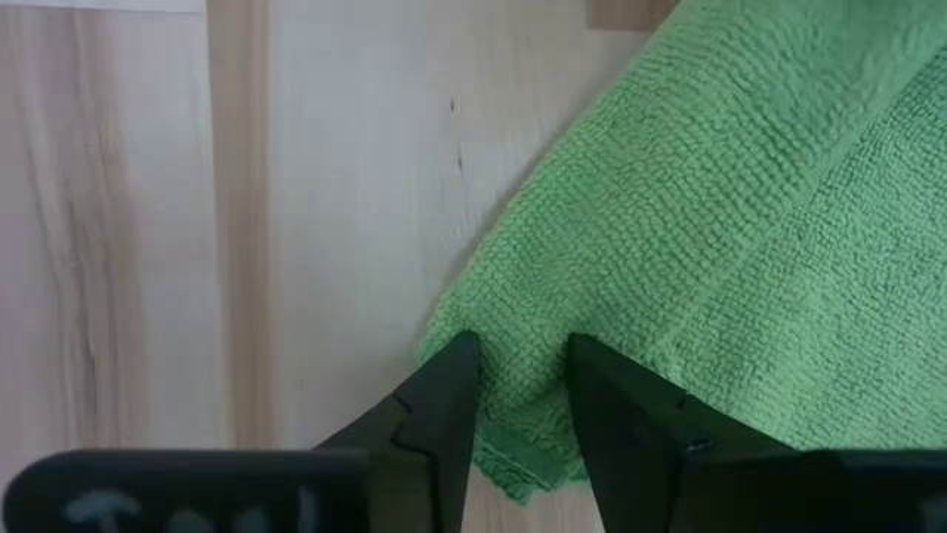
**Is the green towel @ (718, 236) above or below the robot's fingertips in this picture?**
above

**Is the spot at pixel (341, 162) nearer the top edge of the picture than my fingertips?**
yes

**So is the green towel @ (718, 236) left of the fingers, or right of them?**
right

